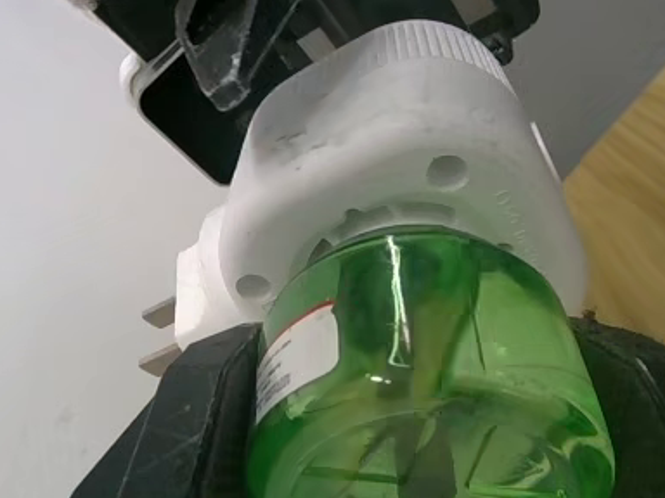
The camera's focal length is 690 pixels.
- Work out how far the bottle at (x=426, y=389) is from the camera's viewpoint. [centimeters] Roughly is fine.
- 7 centimeters
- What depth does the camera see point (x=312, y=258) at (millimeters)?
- 97 millimeters
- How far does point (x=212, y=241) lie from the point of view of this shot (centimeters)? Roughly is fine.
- 11 centimeters
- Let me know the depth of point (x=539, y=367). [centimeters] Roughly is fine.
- 7 centimeters
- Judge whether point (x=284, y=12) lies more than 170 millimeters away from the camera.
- nope
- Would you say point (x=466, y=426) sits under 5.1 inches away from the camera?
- yep
